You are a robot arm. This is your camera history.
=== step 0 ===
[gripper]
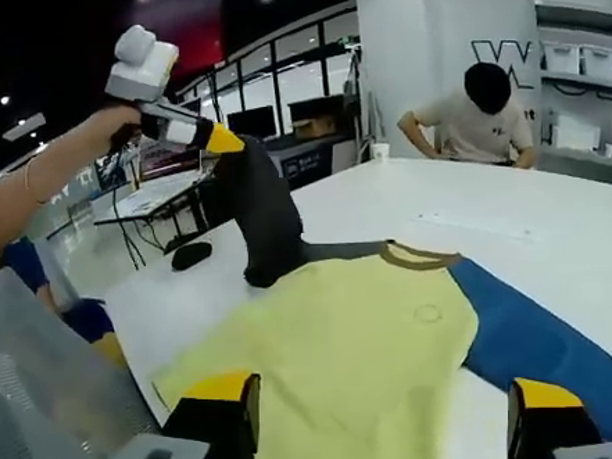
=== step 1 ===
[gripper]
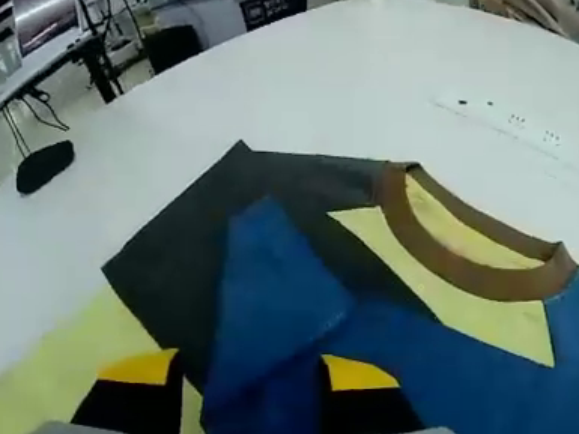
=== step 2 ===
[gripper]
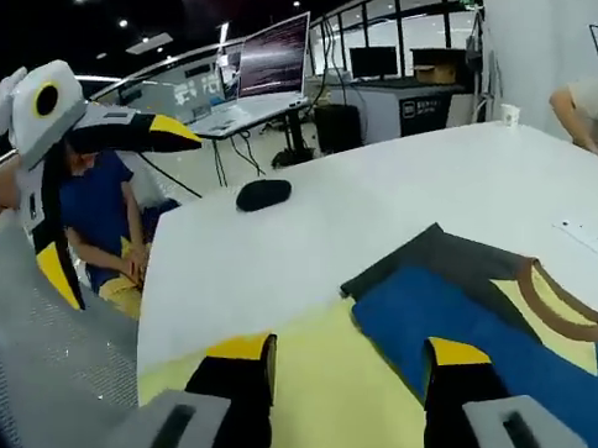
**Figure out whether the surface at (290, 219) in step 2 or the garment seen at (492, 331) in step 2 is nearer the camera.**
the garment seen at (492, 331) in step 2

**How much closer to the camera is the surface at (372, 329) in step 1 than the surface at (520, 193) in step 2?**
186 millimetres

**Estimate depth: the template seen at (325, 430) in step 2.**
about 146 millimetres

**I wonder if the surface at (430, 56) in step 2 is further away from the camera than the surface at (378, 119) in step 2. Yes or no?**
yes

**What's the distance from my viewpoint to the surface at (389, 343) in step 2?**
about 192 millimetres

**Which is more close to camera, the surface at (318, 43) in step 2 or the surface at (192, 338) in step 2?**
the surface at (192, 338) in step 2

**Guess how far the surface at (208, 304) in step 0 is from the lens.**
about 447 millimetres

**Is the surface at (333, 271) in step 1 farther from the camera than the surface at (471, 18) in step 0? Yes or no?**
no

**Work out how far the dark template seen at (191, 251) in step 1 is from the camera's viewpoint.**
about 193 millimetres

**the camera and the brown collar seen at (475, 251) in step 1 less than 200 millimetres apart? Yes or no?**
yes

